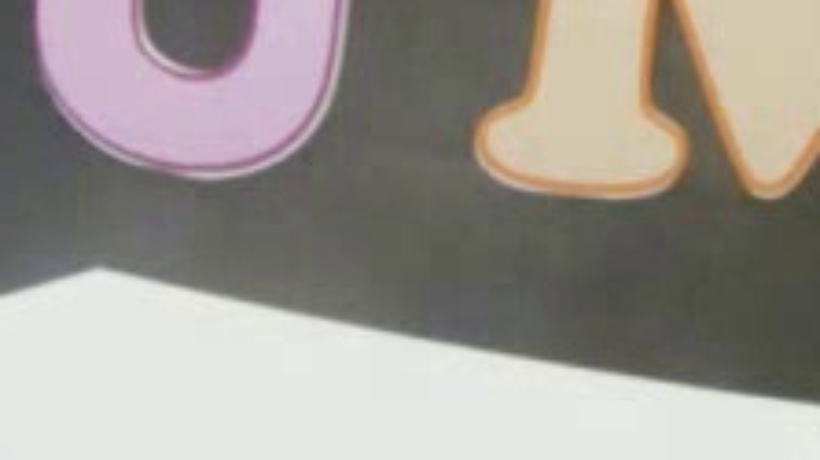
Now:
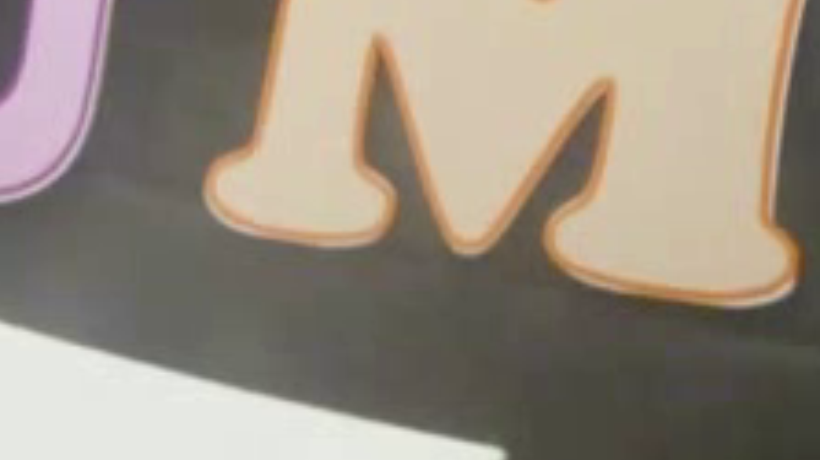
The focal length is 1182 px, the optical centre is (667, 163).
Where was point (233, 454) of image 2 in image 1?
[559, 430]
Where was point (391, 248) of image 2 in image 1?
[684, 196]
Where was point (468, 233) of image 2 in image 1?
[768, 174]
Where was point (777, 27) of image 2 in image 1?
out of view
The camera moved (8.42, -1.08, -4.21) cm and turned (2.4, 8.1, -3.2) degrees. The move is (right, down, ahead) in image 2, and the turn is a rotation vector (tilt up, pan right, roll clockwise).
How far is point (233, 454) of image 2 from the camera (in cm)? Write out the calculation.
In image 1: (559, 430)
Lens distortion: too large to triangulate
Estimated depth: about 52.8 cm
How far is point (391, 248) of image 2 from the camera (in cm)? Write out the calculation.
In image 1: (684, 196)
Lens distortion: too large to triangulate
Estimated depth: about 70.9 cm
